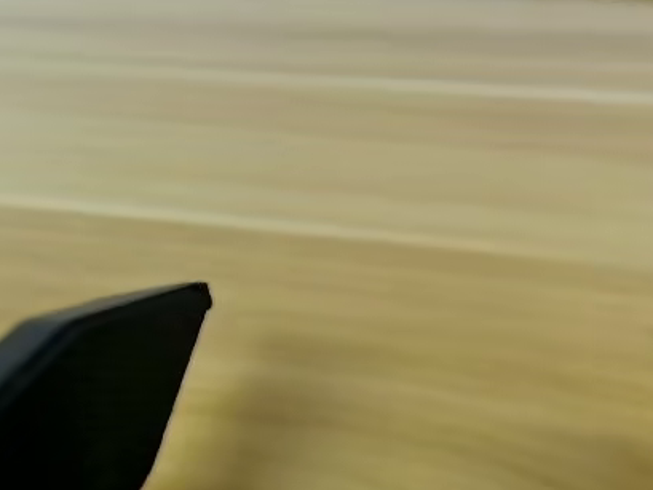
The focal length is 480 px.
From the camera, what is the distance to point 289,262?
0.495 ft

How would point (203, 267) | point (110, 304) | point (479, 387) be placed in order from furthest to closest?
point (203, 267)
point (479, 387)
point (110, 304)

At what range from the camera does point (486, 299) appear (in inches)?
5.08

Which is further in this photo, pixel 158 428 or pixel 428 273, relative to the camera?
pixel 428 273

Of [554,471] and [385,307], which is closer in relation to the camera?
[554,471]

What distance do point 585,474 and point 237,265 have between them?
108 millimetres

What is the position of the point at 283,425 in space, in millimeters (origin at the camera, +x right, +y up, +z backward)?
(-9, -40, -108)

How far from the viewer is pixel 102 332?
70mm

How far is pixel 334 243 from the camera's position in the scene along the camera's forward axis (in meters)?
0.156

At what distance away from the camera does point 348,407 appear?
0.109 metres

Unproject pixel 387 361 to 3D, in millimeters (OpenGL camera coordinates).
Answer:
(15, -29, -117)

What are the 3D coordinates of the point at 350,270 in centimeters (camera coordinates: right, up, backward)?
(0.7, -0.8, -14.5)

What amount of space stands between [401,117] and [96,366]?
0.184m

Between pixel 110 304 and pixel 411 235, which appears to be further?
pixel 411 235

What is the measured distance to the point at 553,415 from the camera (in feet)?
0.328

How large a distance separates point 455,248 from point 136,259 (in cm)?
9.9

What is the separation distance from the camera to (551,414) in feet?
0.329

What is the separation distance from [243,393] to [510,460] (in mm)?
61

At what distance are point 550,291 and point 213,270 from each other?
0.099 meters

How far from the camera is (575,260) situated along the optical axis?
0.447ft

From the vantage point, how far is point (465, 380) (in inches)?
4.33

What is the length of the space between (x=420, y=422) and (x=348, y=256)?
0.197 feet

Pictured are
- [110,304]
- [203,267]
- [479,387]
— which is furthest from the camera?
[203,267]
